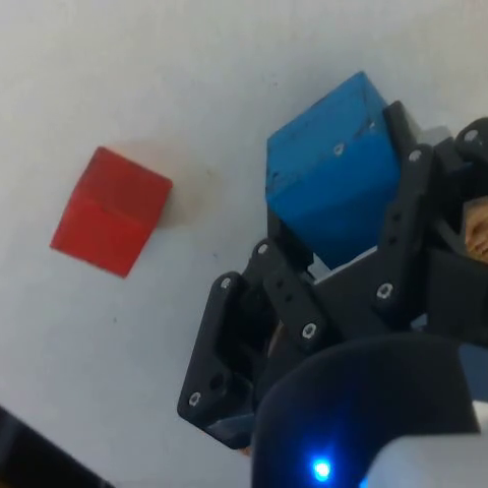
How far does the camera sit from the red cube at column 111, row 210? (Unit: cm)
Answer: 34.7 cm
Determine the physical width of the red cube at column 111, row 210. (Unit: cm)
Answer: 4.8 cm
